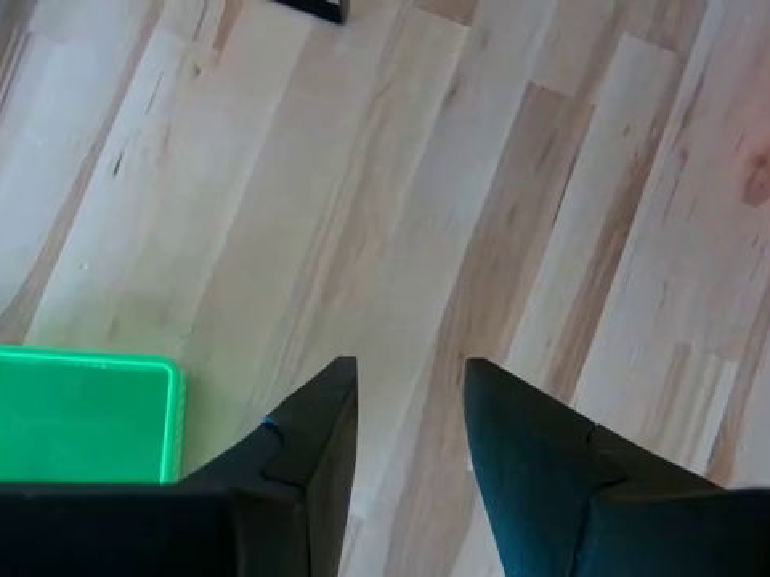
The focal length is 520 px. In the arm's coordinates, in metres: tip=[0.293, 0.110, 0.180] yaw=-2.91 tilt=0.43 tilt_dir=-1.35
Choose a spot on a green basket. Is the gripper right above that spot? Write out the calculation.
Green basket: at (16, 420)
Spot straight below the gripper: (391, 355)
Offset right in the image ≈ -0.217 m
Offset up in the image ≈ -0.036 m
Image right, in the arm's axes = (cos(yaw), sin(yaw)) = (cos(-2.91), sin(-2.91)) = (-0.973, -0.230)
Image up, in the arm's axes = (-sin(yaw), cos(yaw)) = (0.230, -0.973)
Move = offset right × image right + offset up × image up = -0.217 × (-0.973, -0.230) + (-0.036) × (0.230, -0.973) = (0.203, 0.085) m
New position = tip + move = (0.293, 0.110) + (0.203, 0.085) = (0.496, 0.195) m
Length of the move = √(0.203² + 0.085²) = 0.220 m
Lined up (within 0.02 m)? 0.220 ≥ 0.02, so no
